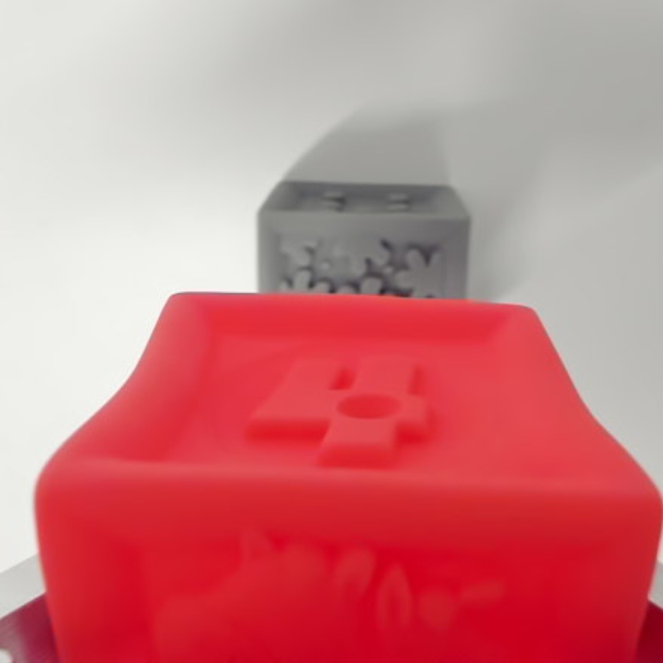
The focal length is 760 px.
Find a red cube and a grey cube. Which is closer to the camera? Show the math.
Red cube: pixel (366, 515), depth ~ 6.8 cm
Grey cube: pixel (331, 239), depth ~ 19.5 cm
Depths: 6.8 < 19.5
Closer to the camera: red cube
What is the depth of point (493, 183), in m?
0.241
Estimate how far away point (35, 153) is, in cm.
24.2
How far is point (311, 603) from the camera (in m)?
0.071
